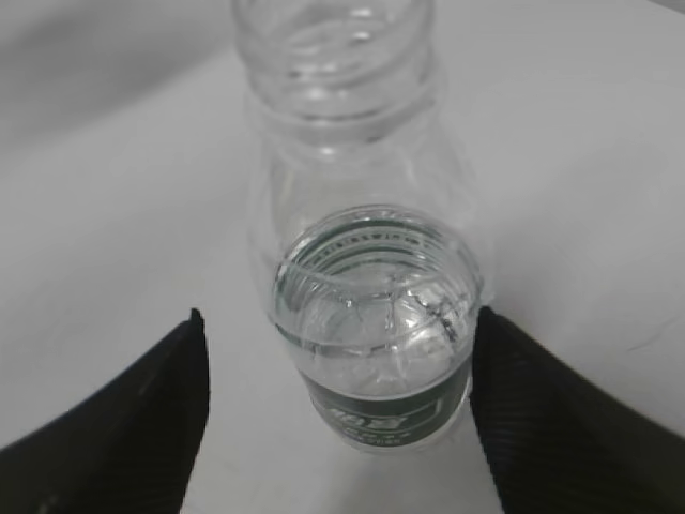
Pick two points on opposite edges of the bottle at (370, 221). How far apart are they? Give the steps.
Physical size ≈ 11.9 cm
Edges: (248, 230), (480, 214)
Size in the image = √((480 - 248)² + (230 - 214)²) = 233 px
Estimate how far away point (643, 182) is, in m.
0.264
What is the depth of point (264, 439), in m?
0.212
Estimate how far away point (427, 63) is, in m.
0.334
